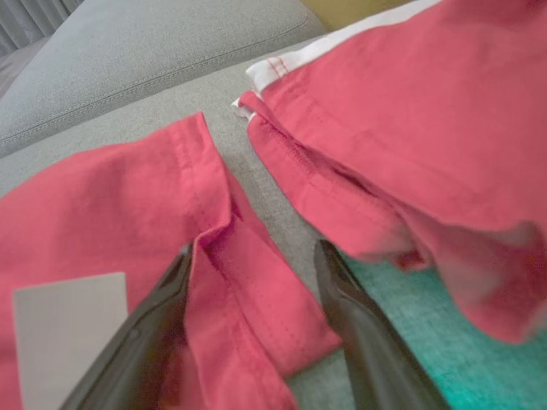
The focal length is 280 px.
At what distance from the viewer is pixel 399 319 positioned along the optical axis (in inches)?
3.14

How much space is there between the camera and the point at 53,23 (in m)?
2.609

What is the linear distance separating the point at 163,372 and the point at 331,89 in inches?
4.79

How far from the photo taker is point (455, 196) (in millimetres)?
68

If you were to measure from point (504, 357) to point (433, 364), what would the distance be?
0.017 m

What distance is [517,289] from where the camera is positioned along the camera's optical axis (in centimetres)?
6.0

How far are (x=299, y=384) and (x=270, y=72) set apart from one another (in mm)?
129

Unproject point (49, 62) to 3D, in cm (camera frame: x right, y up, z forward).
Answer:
(-36.5, 23.5, 44.0)

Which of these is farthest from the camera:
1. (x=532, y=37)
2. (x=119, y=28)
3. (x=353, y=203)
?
(x=119, y=28)

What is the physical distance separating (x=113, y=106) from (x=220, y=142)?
0.998 feet

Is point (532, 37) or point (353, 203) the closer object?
point (353, 203)

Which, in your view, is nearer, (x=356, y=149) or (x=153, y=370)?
(x=153, y=370)

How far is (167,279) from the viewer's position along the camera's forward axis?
8.3 cm

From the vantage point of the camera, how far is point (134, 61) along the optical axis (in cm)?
38.2

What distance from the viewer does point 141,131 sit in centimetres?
18.3

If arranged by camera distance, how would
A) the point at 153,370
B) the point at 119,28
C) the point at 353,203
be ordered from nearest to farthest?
the point at 153,370, the point at 353,203, the point at 119,28

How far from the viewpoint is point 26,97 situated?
38.2 centimetres

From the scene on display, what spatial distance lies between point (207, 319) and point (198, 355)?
10 mm

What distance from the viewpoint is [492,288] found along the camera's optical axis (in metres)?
0.063

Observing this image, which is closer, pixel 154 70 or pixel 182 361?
pixel 182 361

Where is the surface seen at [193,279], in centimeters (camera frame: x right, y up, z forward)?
(-2.6, -2.4, 8.7)

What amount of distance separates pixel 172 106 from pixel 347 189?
6.48 inches

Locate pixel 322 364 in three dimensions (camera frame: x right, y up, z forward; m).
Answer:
(0.014, -0.044, 0.075)
